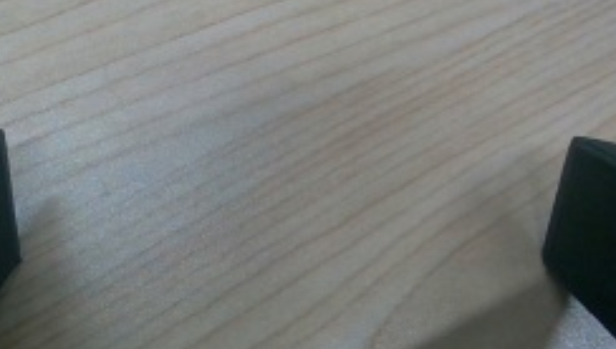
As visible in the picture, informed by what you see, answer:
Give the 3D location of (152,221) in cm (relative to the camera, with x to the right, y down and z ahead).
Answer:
(-2.9, 0.9, 10.0)

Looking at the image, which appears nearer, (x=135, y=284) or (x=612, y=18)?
(x=135, y=284)

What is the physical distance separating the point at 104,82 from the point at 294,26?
4.3 centimetres

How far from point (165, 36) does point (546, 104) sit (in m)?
0.08

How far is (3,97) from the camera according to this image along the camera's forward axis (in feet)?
0.34

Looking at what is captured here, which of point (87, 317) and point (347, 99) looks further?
point (347, 99)

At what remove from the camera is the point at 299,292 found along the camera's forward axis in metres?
0.10

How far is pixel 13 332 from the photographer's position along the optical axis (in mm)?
90

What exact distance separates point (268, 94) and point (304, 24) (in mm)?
19

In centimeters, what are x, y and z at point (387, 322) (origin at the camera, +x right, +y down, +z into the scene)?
(1.3, 2.6, 10.1)

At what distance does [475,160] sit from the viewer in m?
0.11

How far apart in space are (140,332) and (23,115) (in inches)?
1.94

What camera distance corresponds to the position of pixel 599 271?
0.282 ft

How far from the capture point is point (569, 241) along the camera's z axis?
0.299 ft

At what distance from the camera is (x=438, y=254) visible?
0.11 metres

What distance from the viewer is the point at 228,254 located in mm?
100

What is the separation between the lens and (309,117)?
0.11m

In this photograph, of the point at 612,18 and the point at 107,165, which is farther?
the point at 612,18

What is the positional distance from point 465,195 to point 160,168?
0.194 feet

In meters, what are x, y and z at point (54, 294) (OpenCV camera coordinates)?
(-0.045, 0.021, 0.093)

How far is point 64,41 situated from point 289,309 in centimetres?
7.2
